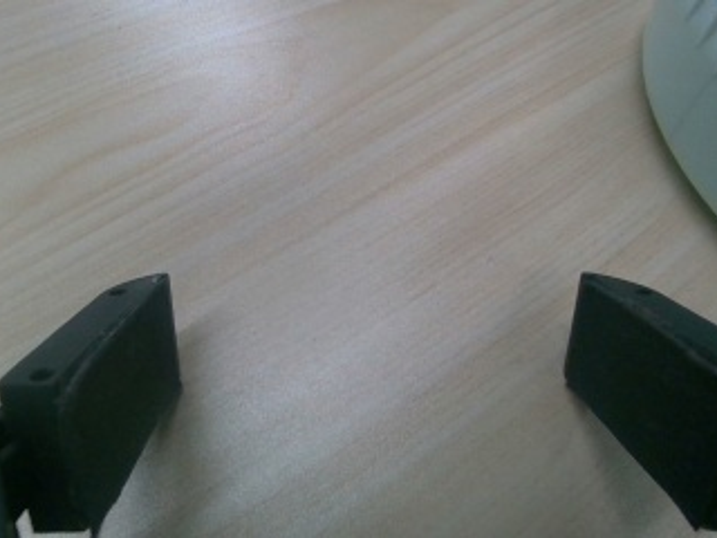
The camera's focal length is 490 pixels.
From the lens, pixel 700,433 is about sixty-eight millimetres away.
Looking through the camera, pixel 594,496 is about ninety-nine millimetres away.
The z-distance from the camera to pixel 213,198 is one hundred twenty-six millimetres.
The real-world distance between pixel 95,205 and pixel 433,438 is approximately one hundred one millimetres.
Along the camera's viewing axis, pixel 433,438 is one hundred two millimetres out.
